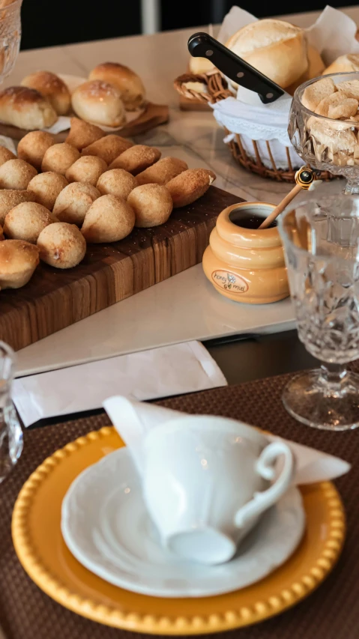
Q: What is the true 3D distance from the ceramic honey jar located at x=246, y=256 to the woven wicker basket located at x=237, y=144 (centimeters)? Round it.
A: ~37 centimetres
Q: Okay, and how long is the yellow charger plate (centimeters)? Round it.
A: ~20 centimetres
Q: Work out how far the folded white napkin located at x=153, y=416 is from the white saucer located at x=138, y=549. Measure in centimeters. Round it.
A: ~10 centimetres
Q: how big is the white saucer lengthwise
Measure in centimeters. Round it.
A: ~15 centimetres
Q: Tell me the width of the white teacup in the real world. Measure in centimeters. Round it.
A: ~9 centimetres
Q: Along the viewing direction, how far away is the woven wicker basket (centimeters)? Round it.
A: ~144 centimetres
